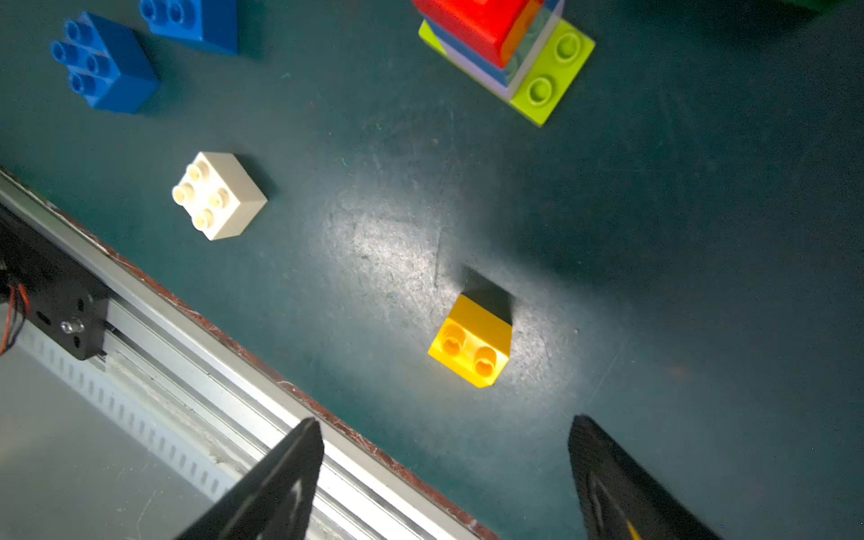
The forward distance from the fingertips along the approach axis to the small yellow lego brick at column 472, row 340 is 4.3 centimeters.
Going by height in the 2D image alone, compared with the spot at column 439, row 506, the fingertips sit higher.
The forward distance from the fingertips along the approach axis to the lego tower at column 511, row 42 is 4.1 centimeters.
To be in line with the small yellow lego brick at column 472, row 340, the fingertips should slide 1.5 centimeters to the right.
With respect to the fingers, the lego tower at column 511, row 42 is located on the right.
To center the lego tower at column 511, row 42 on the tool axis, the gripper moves 2.0 centimeters to the right and 10.2 centimeters up.
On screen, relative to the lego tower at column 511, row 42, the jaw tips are lower.
